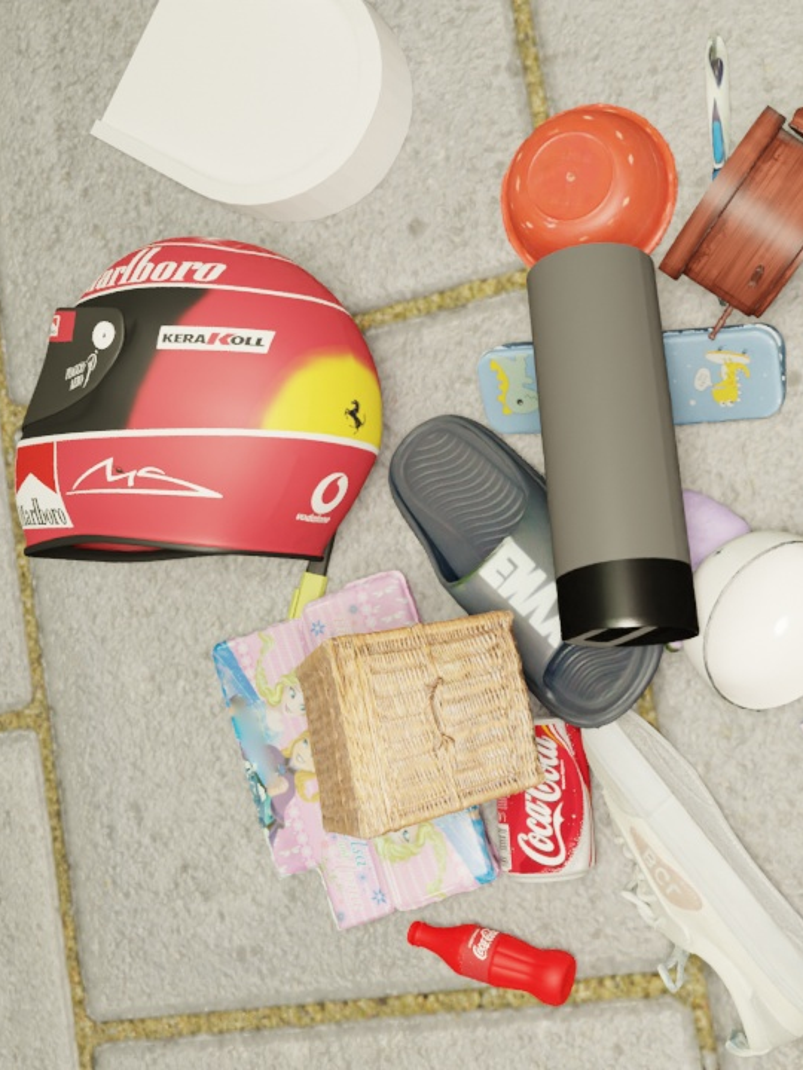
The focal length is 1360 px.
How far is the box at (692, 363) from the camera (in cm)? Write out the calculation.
Edge pixels: (479, 390), (786, 367)
Actual size ≈ 20.7 cm
Apparent size = √((786 - 479)² + (390 - 367)²) = 308 px
Distance from the camera = focal length · actual size / apparent size = 1360 · 20.7 / 308 = 91.4 cm
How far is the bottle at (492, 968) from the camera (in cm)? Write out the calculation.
Edge pixels: (408, 927), (574, 983)
Actual size ≈ 12.0 cm
Apparent size = √((574 - 408)² + (983 - 927)²) = 175 px
Distance from the camera = focal length · actual size / apparent size = 1360 · 12.0 / 175 = 93.3 cm
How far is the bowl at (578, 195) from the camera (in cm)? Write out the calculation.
Edge pixels: (501, 185), (677, 185)
Actual size ≈ 12.2 cm
Apparent size = 677 - 501 = 176 px
Distance from the camera = focal length · actual size / apparent size = 1360 · 12.2 / 176 = 94.3 cm
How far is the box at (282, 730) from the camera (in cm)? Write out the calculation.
Edge pixels: (309, 604), (407, 911)
Actual size ≈ 22.8 cm
Apparent size = √((407 - 309)² + (911 - 604)²) = 322 px
Distance from the camera = focal length · actual size / apparent size = 1360 · 22.8 / 322 = 96.3 cm
